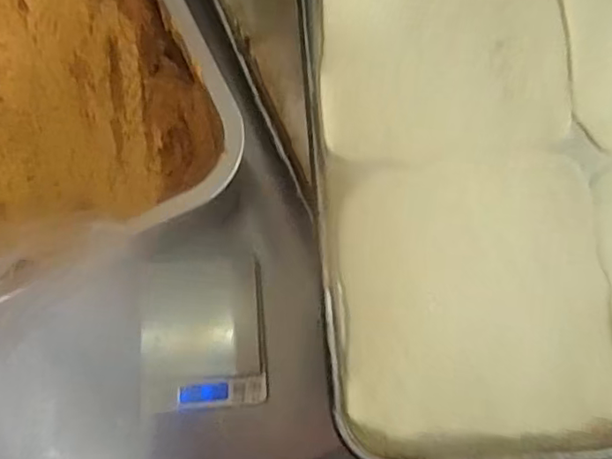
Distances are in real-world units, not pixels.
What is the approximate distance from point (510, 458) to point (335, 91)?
28.8 centimetres

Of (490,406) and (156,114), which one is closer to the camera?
(490,406)

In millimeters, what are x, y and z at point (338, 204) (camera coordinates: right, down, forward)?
(24, -18, 422)

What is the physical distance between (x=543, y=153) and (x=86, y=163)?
0.356 metres

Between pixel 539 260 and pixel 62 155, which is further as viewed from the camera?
pixel 62 155

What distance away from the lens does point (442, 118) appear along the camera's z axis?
0.433 m

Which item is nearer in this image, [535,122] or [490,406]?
[490,406]

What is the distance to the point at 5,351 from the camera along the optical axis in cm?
49.3

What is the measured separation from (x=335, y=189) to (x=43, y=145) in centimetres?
23.4

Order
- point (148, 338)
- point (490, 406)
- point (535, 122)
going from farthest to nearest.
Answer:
point (148, 338)
point (535, 122)
point (490, 406)

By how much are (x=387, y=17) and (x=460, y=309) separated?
9.18 inches

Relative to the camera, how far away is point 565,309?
0.410 m

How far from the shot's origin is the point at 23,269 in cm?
37.2

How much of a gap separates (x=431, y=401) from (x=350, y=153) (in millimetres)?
184

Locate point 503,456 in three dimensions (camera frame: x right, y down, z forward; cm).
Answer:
(13.3, 15.3, 38.7)

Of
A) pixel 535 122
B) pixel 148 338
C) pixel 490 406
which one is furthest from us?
pixel 148 338

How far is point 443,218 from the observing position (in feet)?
1.378

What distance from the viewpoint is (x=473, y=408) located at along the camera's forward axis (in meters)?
0.393

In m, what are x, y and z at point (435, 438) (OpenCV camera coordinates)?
(0.087, 0.141, 0.388)

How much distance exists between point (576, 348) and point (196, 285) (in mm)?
298

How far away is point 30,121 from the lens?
1.471 ft

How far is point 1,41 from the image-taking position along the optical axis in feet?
1.419

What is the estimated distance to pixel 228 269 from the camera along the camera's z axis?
1.606 feet
